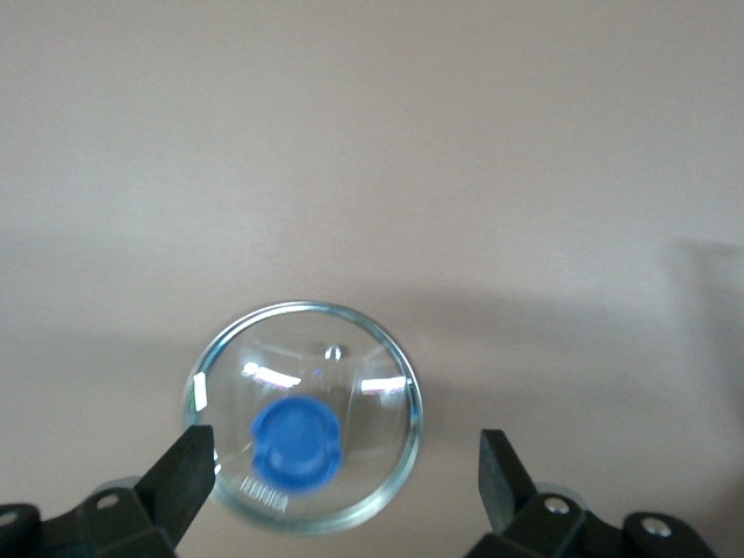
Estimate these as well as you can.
[request] Is the knob less wide than 10 cm?
[reply] Yes
[request] what's the camera-frame offset from the knob at x=297, y=442 to the lid at x=360, y=360 (left/right, up/down, forward/back)? Measure in cm.
[reply] Right by 3.8 cm, up by 4.1 cm and forward by 5.7 cm
